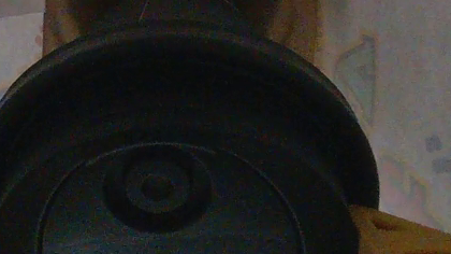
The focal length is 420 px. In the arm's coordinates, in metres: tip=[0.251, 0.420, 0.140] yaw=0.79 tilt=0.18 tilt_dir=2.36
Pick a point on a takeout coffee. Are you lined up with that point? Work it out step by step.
Takeout coffee: at (161, 160)
Going straight down, the gripper lands at: (172, 234)
Error right in the picture ≈ -0.001 m
Error up in the picture ≈ 0.027 m
Picture right, in the arm's axes = (cos(yaw), sin(yaw)) = (cos(0.79), sin(0.79)) = (0.704, 0.710)
Picture up, in the arm's axes = (-sin(yaw), cos(yaw)) = (-0.710, 0.704)
Move = error right × picture right + error up × picture up = -0.001 × (0.704, 0.710) + 0.027 × (-0.710, 0.704) = (-0.020, 0.018) m
Goal = tip + move = (0.251, 0.420) + (-0.020, 0.018) = (0.231, 0.438) m
Length of the move = √((-0.020)² + 0.018²) = 0.027 m
Lined up (within 0.02 m)? 0.027 ≥ 0.02, so no
